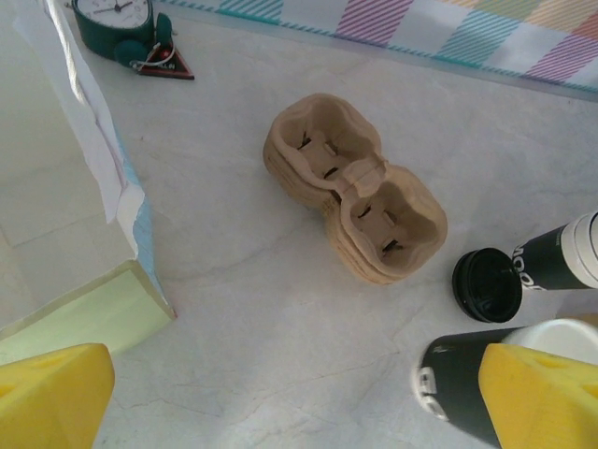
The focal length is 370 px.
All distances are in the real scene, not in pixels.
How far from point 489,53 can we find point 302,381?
22.94 inches

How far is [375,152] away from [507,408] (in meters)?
0.330

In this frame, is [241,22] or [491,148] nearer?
[241,22]

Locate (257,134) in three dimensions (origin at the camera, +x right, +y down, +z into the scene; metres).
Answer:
(-0.046, -0.116, 0.465)

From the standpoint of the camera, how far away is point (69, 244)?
37.5 cm

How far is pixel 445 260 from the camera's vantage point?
0.478 m

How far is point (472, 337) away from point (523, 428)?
0.200m

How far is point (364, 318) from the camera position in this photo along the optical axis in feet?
1.406

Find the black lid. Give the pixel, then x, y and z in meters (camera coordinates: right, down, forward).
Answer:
[486, 283], at (0.241, 0.073, 0.457)

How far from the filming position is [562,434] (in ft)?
0.218

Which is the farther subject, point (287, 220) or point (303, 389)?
point (287, 220)

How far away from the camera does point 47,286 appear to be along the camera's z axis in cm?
35.9

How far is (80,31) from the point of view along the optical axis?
42.6 cm

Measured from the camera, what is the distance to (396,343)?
42.9 centimetres

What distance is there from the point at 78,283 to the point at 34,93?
0.228 metres

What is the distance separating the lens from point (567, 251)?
1.325ft

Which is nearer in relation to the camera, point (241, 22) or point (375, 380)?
point (375, 380)

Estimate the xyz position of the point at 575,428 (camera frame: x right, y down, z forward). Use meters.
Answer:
(0.049, 0.035, 0.064)
